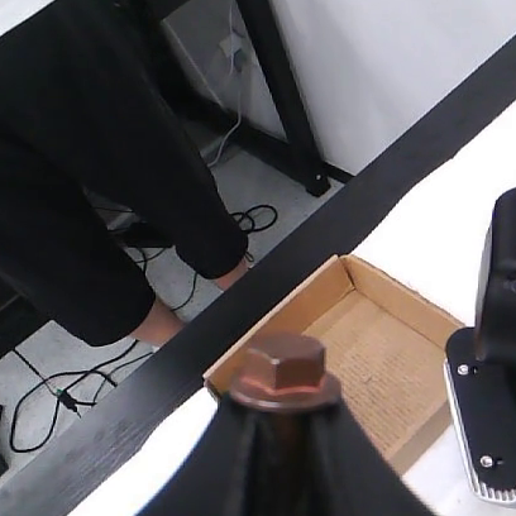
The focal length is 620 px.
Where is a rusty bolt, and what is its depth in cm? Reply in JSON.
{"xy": [282, 378], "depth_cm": 10.3}
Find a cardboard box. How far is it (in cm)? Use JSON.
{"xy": [383, 334], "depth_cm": 50.6}
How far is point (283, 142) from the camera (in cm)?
182.3
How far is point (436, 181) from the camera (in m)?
0.595
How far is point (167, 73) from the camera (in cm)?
203.8
